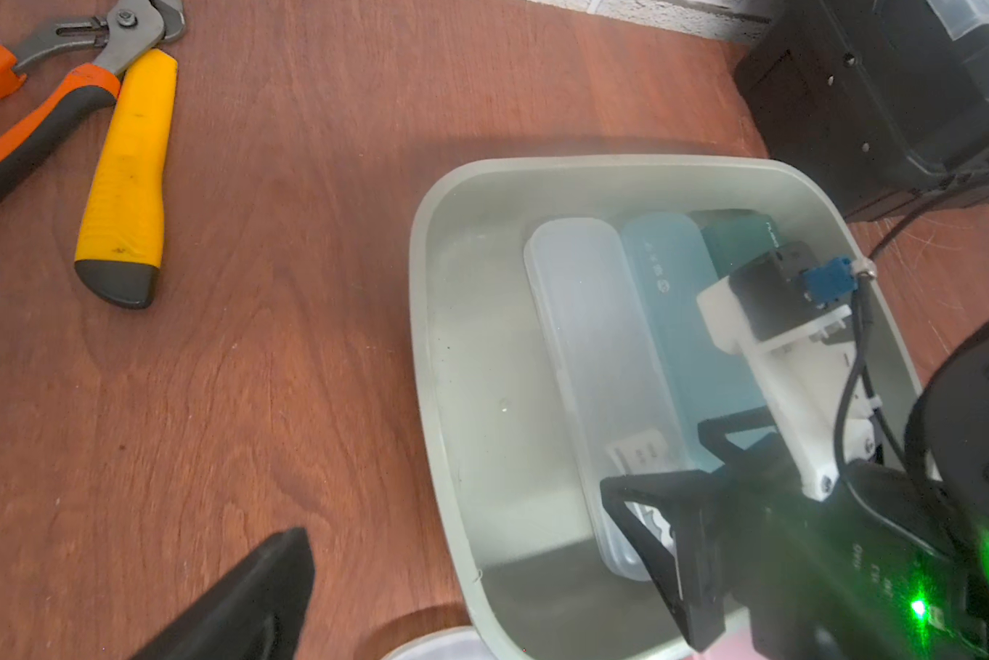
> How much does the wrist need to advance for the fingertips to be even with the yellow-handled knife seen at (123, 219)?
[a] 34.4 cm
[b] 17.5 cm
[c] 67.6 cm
[b]
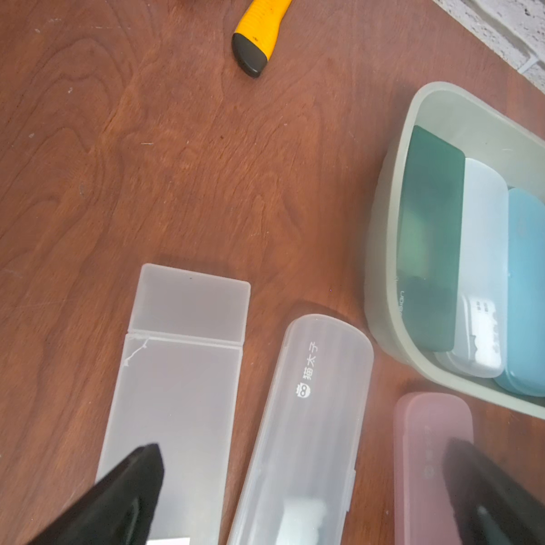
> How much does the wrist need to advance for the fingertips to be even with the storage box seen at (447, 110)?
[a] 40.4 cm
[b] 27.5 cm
[b]
